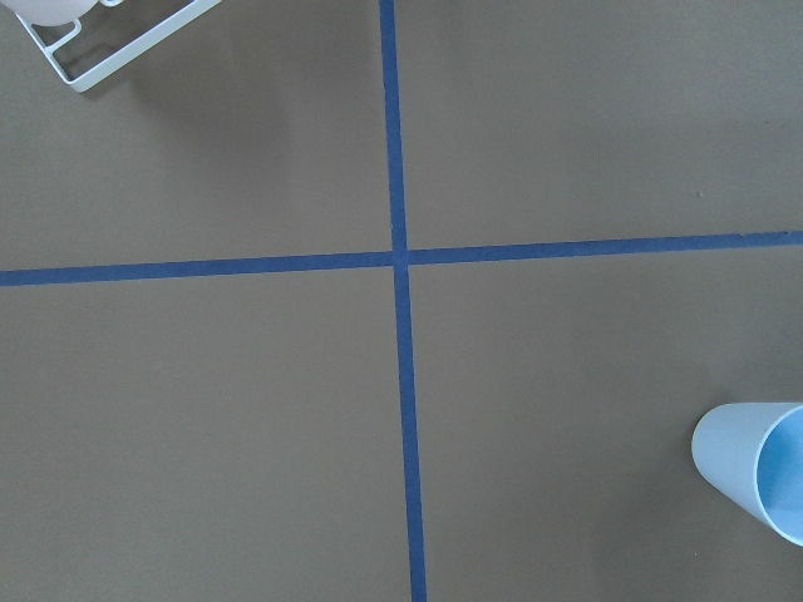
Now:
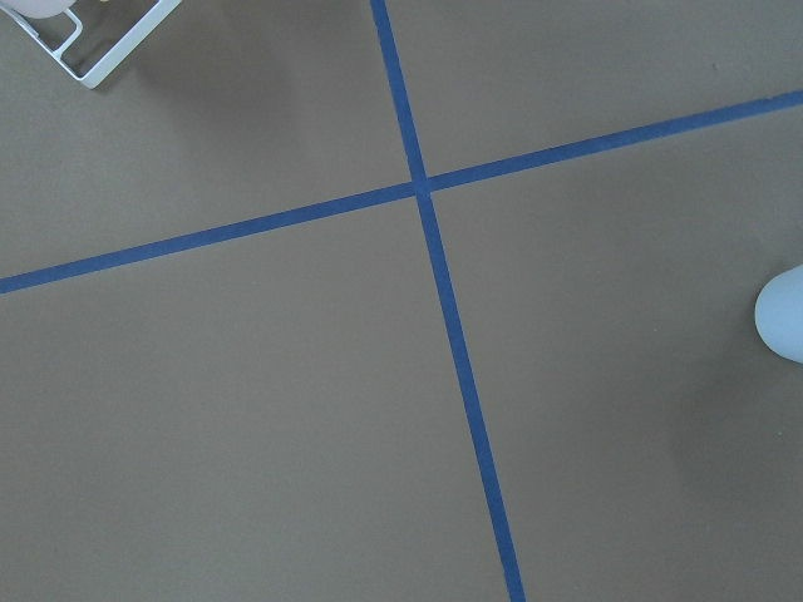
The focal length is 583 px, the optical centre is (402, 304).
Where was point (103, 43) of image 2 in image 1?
[100, 48]
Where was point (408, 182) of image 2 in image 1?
[388, 251]
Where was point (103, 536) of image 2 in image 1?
[13, 556]
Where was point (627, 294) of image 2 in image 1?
[579, 398]
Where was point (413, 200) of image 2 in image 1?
[390, 269]
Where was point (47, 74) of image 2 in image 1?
[33, 67]
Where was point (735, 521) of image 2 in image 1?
out of view
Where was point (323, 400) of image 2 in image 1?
[265, 454]
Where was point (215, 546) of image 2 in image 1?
[129, 583]
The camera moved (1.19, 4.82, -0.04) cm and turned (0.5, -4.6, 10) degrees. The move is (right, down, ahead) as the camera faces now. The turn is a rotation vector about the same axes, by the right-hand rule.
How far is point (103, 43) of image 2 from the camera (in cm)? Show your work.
Same point in image 1: (100, 48)
Lens distortion: small
Corrected for the turn = (100, 48) rotated by (-0.5, 4.6, -10) degrees = (121, 114)
Shift in y = 114 - 43 = 71 px
Pixels from centre = 114 - 304 = -190 px
Depth = (focal length * move down - pixels from centre * move ahead) / shift = (583 * 4.82 - (-190) * (-0.04)) / 71 = (2810.06 - 7.6) / 71 = 2802.46 / 71 = 39.5 cm
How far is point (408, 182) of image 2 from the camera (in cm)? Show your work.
Same point in image 1: (388, 251)
Lens distortion: small
Corrected for the turn = (388, 251) rotated by (-0.5, 4.6, -10) degrees = (426, 255)
Shift in y = 255 - 182 = 73 px
Pixels from centre = 255 - 304 = -49 px
Depth = (focal length * move down - pixels from centre * move ahead) / shift = (583 * 4.82 - (-49) * (-0.04)) / 73 = (2810.06 - 1.96) / 73 = 2808.1 / 73 = 38.5 cm
